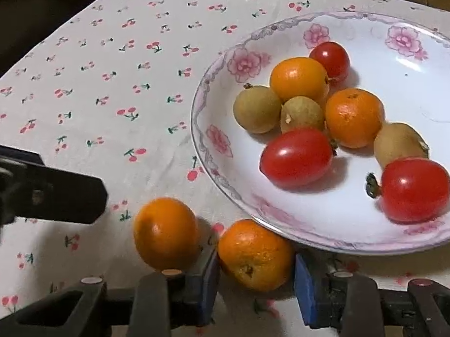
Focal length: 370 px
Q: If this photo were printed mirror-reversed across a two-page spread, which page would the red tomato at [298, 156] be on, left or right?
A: Left
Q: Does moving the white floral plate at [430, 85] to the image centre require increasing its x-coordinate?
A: No
